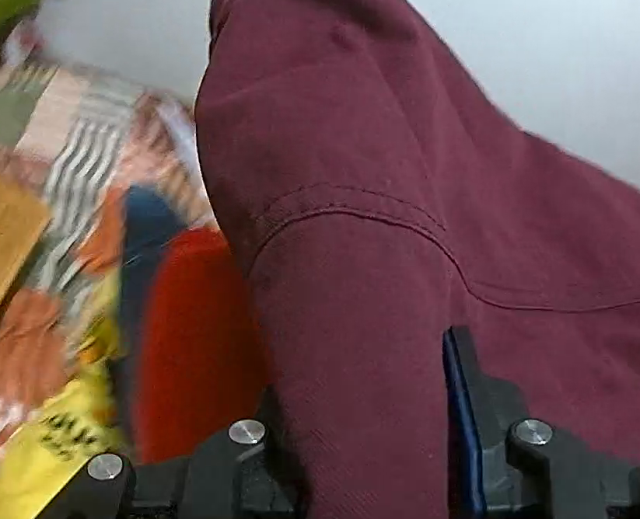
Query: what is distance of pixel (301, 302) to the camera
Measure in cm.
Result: 10.1 cm
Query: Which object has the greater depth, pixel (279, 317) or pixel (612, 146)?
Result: pixel (612, 146)
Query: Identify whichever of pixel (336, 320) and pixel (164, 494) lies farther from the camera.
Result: pixel (336, 320)
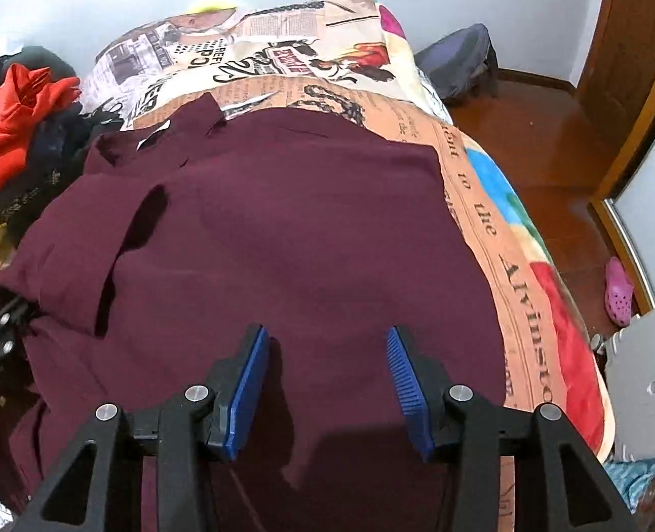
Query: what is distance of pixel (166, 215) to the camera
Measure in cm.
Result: 18.3 cm
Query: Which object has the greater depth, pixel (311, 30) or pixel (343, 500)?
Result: pixel (311, 30)
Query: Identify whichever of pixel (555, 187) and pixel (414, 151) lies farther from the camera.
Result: pixel (555, 187)
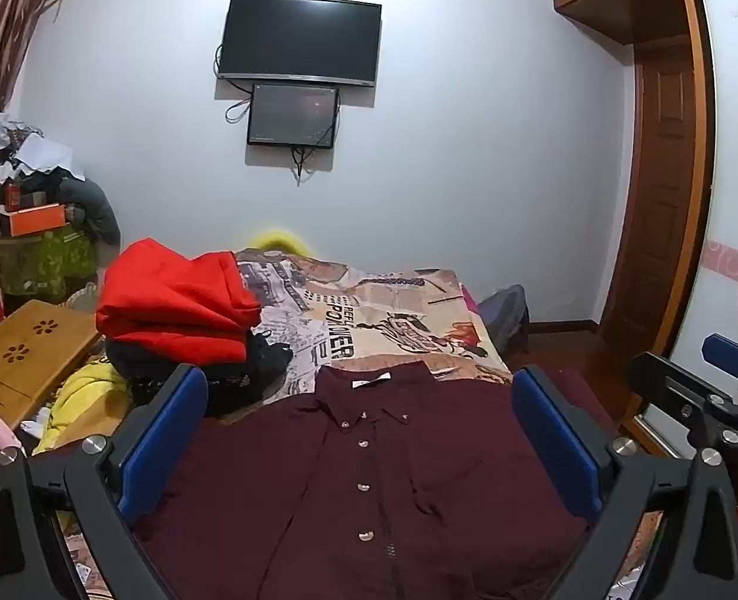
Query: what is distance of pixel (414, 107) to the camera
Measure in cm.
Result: 157.0 cm
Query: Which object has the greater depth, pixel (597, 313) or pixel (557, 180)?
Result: pixel (597, 313)
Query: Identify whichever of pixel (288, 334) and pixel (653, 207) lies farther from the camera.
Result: pixel (653, 207)
